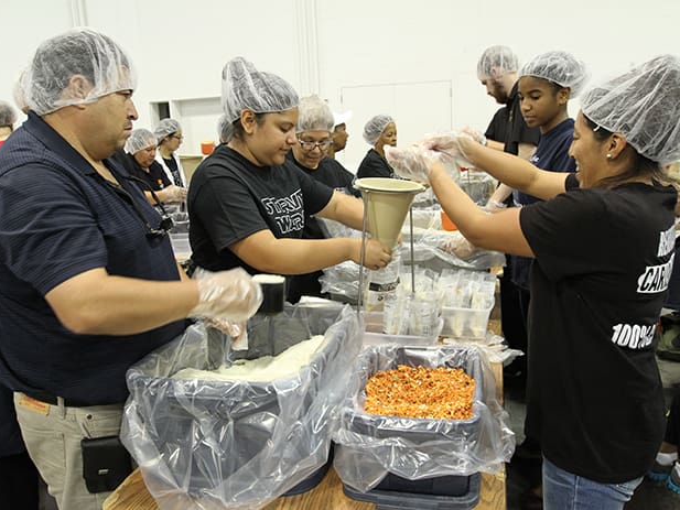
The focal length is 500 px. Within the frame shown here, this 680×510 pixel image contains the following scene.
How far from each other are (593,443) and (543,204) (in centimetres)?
54

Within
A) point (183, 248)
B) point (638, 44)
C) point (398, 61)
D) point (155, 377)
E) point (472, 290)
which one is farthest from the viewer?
point (398, 61)

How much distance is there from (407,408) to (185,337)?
1.74 feet

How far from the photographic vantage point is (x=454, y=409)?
41.1 inches

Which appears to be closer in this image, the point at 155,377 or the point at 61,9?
the point at 155,377

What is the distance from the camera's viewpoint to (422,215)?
2.79 meters

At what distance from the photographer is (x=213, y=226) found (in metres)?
1.38

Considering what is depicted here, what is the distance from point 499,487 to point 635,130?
788 millimetres

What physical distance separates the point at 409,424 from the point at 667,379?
293 centimetres

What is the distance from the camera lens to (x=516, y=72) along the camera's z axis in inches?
136

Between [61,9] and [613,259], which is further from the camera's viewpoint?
[61,9]

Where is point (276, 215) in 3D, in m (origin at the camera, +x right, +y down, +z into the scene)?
(-0.20, -0.12, 1.52)

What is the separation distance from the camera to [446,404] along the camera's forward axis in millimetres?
1072

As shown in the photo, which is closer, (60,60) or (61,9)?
(60,60)

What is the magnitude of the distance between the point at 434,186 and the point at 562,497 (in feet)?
2.65

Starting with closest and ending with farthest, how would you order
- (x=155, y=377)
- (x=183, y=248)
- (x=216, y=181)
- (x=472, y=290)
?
1. (x=155, y=377)
2. (x=216, y=181)
3. (x=472, y=290)
4. (x=183, y=248)

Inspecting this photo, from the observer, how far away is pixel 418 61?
5555mm

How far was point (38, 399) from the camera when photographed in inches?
41.9

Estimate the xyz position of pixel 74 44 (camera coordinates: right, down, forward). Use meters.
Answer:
(-0.55, -0.43, 1.03)

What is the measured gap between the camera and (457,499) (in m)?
0.95

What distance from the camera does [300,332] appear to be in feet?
4.45

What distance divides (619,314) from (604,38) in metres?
4.82

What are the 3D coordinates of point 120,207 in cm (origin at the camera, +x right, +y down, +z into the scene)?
(-46, -10, 104)
